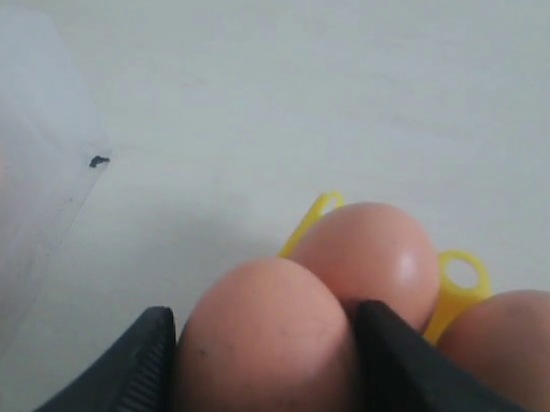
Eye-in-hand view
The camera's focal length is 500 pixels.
measured distance the spot at (239,393) to the smooth brown egg located at (265,334): 1.1cm
extra depth of the spot at (544,94) over the smooth brown egg located at (265,334): 15.9cm
closer: the spot at (239,393) or the spot at (357,183): the spot at (239,393)
farther from lens, the spot at (299,321) or the spot at (8,156): the spot at (8,156)
depth of the spot at (540,154): 23.5cm
the spot at (13,34) camera range: 15.5cm
